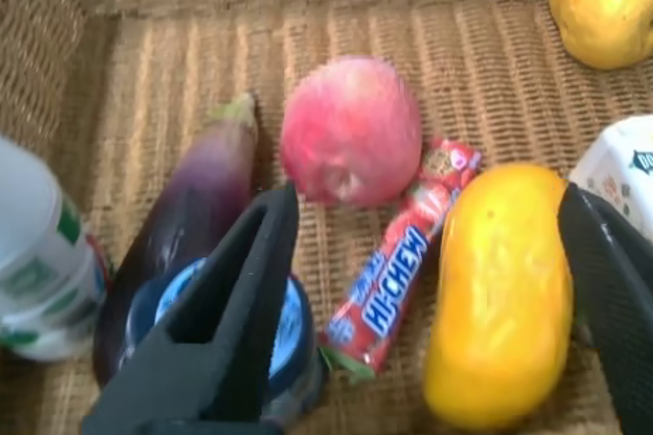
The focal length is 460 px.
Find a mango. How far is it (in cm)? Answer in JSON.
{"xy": [500, 296], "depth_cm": 17.8}
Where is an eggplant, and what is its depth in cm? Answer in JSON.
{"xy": [194, 211], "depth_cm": 19.5}
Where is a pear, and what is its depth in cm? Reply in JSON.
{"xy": [615, 6], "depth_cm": 26.0}
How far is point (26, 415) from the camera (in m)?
0.20
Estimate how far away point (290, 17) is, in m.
0.32
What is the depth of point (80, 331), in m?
0.18
